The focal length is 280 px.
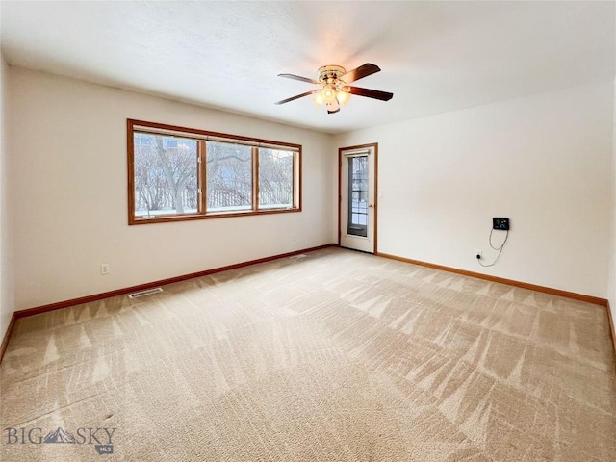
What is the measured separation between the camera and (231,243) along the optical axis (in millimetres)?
4562

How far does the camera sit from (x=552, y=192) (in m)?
3.46

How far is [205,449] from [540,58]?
388 centimetres

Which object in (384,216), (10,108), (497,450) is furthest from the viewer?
(384,216)

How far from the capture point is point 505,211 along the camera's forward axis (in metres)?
3.83

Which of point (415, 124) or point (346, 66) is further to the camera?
point (415, 124)

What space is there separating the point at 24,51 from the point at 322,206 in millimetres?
4659

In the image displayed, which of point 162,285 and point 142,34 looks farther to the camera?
point 162,285

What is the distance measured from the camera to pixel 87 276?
10.6ft

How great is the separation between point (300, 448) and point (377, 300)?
205 cm

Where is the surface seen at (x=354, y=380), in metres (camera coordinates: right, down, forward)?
(0.32, 1.01, 1.92)

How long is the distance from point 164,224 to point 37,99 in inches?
69.1

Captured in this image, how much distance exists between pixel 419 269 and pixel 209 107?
404 cm

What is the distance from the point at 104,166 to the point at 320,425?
3.49m

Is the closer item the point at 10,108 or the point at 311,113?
the point at 10,108

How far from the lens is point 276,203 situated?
209 inches

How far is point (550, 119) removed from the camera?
341cm

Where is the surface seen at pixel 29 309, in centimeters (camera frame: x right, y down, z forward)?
(-285, 80, 289)

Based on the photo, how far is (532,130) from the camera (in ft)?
11.6

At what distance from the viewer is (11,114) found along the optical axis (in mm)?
2719

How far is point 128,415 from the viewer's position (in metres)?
1.62

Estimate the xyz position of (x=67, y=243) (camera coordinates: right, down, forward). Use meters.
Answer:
(-2.62, 0.13, 3.08)

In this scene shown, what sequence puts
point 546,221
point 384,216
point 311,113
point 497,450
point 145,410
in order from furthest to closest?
point 384,216 > point 311,113 > point 546,221 > point 145,410 > point 497,450
